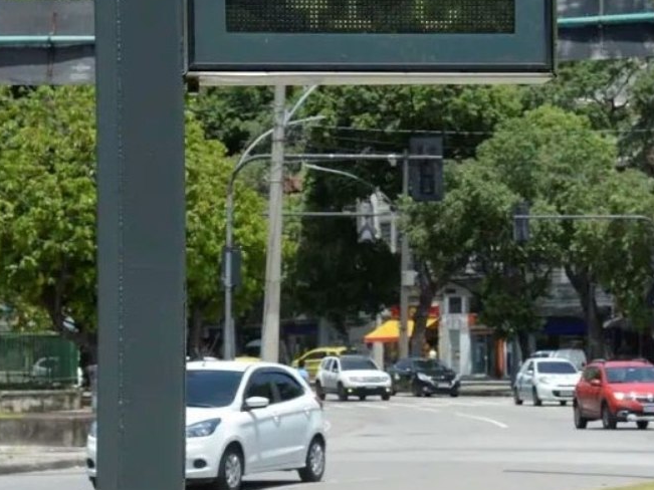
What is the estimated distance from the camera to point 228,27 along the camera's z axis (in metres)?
6.21

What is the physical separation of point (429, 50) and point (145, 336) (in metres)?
1.28

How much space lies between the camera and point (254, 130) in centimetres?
7492

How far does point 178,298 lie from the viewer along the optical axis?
598cm

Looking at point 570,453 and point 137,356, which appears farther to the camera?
point 570,453

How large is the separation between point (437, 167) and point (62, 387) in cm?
1296

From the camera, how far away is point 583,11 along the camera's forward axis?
19212 mm

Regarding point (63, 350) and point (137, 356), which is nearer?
point (137, 356)

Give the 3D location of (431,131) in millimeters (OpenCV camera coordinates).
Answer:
(4047, -4421, 75625)

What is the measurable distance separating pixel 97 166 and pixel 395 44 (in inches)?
39.6

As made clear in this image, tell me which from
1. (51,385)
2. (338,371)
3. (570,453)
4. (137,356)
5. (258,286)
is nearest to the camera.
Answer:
(137,356)

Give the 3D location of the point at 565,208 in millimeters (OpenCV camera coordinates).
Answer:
(8807, -1360, 71962)

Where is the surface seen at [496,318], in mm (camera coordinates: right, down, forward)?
(6502, 2830, 74611)

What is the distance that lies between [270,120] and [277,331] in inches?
1137

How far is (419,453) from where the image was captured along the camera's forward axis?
3546cm

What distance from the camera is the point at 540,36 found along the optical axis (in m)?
6.30

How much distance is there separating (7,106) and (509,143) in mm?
28917

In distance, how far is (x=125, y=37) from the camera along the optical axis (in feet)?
19.5

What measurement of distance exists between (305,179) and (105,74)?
232ft

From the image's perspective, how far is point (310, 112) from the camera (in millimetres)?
74314

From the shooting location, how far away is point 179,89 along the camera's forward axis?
597 cm

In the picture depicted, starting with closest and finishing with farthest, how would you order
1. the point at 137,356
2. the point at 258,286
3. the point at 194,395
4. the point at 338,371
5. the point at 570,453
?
1. the point at 137,356
2. the point at 194,395
3. the point at 570,453
4. the point at 258,286
5. the point at 338,371

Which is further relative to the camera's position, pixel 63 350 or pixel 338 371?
pixel 338 371
